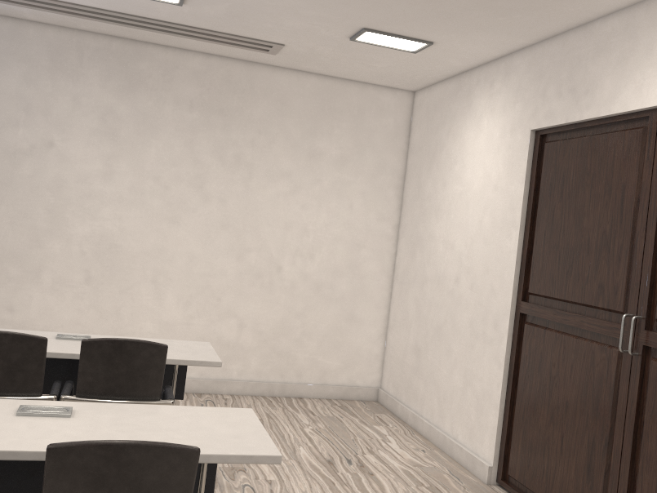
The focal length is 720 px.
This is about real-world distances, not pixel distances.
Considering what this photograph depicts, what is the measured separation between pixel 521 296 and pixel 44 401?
120 inches

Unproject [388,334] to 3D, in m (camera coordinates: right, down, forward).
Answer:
(0.56, 0.82, 6.79)

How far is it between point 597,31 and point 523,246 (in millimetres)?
1418

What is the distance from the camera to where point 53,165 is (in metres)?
5.97

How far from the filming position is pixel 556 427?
4.20 metres

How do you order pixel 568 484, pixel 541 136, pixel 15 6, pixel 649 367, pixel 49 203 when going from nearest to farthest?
pixel 649 367
pixel 568 484
pixel 541 136
pixel 15 6
pixel 49 203

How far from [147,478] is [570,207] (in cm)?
316

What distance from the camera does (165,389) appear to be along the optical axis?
3.66 m

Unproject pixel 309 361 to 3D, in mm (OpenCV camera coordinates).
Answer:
(-169, 1050, 6638)

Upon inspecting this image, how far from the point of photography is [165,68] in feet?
20.2

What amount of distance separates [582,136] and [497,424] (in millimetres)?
1926

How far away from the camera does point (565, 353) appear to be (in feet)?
13.7

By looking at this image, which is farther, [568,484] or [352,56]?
[352,56]

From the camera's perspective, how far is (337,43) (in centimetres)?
539

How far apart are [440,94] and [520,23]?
72.4 inches

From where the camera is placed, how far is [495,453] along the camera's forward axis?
4.75 meters

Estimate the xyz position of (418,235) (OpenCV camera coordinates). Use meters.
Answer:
(0.79, -0.10, 6.34)

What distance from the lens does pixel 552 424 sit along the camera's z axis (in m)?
4.24

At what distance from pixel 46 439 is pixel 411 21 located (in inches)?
134

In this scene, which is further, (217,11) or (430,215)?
(430,215)

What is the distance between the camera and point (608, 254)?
12.8 ft

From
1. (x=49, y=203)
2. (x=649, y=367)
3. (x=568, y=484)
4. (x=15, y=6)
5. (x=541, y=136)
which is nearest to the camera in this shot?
(x=649, y=367)
